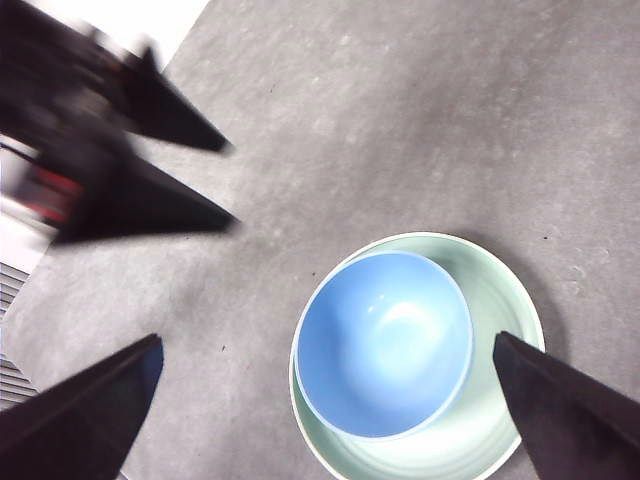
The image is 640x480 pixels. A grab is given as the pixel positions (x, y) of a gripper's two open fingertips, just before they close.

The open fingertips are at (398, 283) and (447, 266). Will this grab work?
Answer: No

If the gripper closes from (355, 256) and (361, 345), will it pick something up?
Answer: Yes

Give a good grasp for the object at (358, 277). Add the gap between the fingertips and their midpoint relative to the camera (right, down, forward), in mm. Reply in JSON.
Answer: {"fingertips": [[362, 253], [370, 333]], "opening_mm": 75, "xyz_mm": [32, 44, 379]}

